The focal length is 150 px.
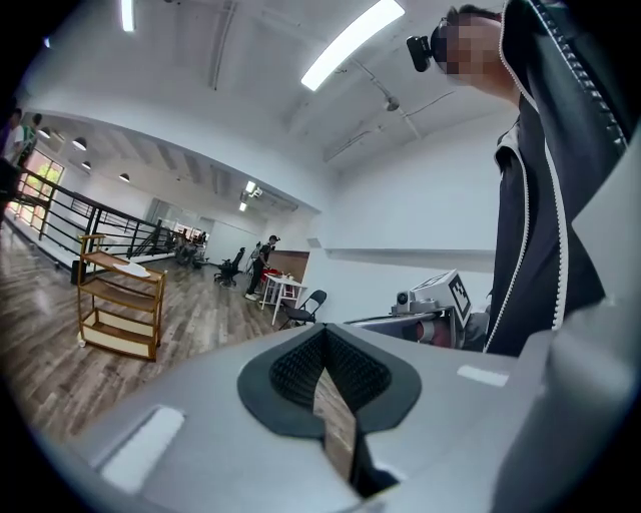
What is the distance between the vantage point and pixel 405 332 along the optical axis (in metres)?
0.132

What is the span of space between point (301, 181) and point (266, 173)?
0.607 m

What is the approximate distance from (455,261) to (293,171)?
2.553 meters

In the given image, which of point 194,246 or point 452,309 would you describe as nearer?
point 452,309

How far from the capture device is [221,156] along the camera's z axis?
5.617 ft

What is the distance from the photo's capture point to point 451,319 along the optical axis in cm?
13.6

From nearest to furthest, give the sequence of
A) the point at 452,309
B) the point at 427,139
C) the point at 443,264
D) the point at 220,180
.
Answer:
the point at 452,309
the point at 443,264
the point at 427,139
the point at 220,180

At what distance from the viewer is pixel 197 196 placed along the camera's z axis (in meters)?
5.175

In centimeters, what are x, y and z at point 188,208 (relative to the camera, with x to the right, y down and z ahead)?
(-562.5, -179.2, 501.8)

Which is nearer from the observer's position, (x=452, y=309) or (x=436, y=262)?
(x=452, y=309)

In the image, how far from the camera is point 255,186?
3802 mm

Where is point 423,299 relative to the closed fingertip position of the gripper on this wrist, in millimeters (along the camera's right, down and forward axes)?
(132, 13, 72)

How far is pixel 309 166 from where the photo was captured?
2.521m

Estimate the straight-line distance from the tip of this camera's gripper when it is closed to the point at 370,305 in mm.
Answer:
1848

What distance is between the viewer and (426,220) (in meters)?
1.369

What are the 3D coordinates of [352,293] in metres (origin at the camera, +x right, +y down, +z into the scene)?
(0.411, 0.578, 2.029)

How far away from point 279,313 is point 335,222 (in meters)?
2.112

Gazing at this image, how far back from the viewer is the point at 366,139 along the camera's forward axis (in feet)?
6.429

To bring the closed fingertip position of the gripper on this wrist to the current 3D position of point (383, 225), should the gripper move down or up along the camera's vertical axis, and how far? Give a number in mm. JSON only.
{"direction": "up", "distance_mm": 371}

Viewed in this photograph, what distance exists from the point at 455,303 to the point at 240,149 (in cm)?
272.9

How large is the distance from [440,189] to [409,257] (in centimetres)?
80.7

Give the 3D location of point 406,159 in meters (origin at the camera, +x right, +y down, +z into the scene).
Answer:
(1.133, -1.242, 1.710)

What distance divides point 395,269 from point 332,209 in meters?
1.600

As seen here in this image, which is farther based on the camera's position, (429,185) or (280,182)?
(280,182)

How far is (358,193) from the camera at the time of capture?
7.561ft

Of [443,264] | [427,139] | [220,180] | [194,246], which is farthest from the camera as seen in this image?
[220,180]

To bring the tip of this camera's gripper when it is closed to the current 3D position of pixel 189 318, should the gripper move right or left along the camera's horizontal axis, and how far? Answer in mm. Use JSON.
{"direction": "left", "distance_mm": 1736}
